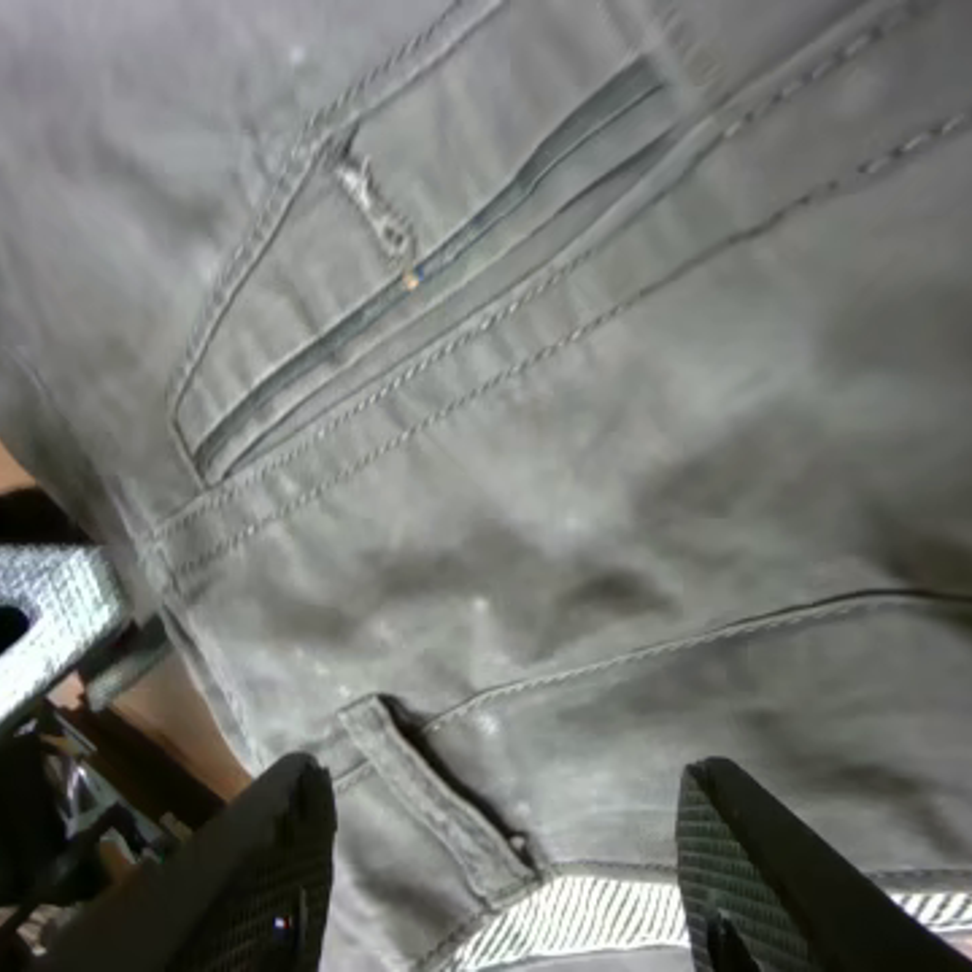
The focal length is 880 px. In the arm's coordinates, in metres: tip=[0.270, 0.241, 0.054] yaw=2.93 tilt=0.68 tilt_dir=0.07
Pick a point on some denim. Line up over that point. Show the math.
Denim: pixel (668, 382)
Going straight down, the gripper lands at: (732, 551)
Offset right in the image ≈ -0.013 m
Offset up in the image ≈ 0.024 m
Image right, in the arm's axes = (cos(yaw), sin(yaw)) = (cos(2.93), sin(2.93)) = (-0.978, 0.210)
Image up, in the arm's axes = (-sin(yaw), cos(yaw)) = (-0.210, -0.978)
Move = offset right · image right + offset up · image up = -0.013 · (-0.978, 0.210) + 0.024 · (-0.210, -0.978) = (0.008, -0.026) m
New position = tip + move = (0.270, 0.241) + (0.008, -0.026) = (0.278, 0.215) m
Distance to move = √(0.008² + (-0.026)²) = 0.027 m
Lined up already (within 0.02 m)? 0.027 ≥ 0.02, so no
